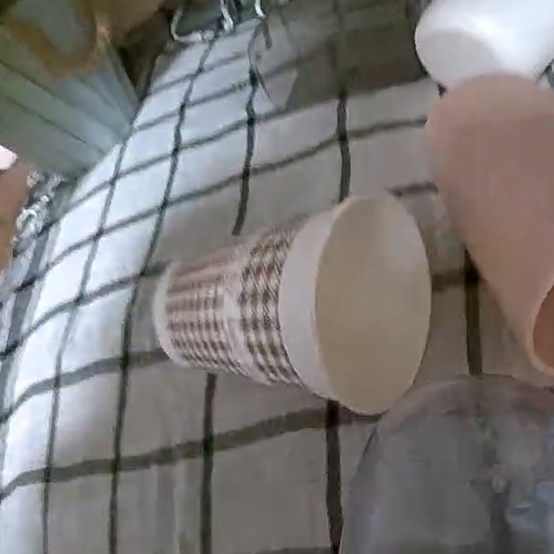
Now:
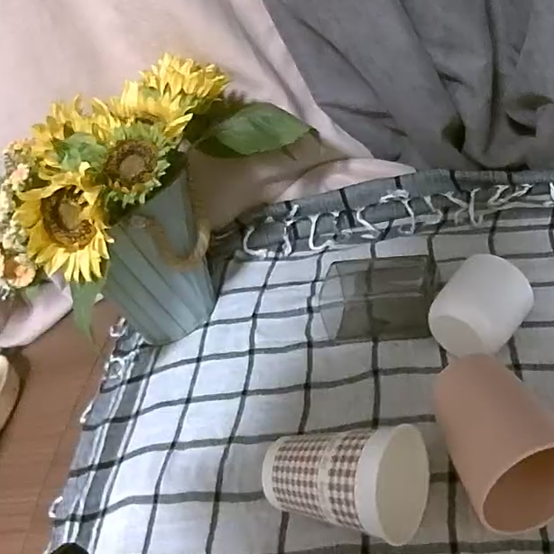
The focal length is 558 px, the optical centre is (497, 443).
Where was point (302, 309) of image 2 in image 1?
[243, 83]
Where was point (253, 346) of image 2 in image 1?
[179, 144]
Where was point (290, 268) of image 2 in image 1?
[232, 43]
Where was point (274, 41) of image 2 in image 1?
out of view
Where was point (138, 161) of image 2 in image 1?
out of view
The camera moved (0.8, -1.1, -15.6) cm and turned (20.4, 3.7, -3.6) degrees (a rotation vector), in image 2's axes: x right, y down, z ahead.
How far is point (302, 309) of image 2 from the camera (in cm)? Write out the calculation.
In image 1: (243, 83)
Lens distortion: too large to triangulate
Depth by eye ≈ 50.8 cm
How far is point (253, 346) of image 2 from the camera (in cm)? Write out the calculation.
In image 1: (179, 144)
Lens distortion: too large to triangulate
Depth by eye ≈ 48.2 cm
